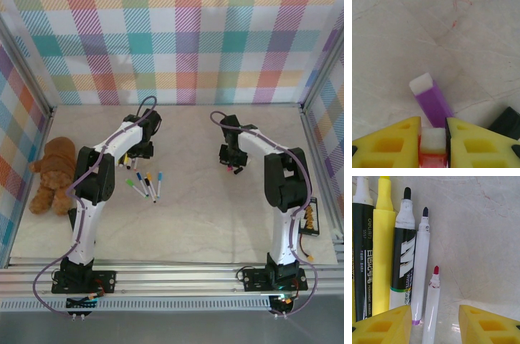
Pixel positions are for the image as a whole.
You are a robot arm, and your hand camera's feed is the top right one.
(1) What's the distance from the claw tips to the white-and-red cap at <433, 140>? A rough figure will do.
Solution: That's about 0.02 metres.
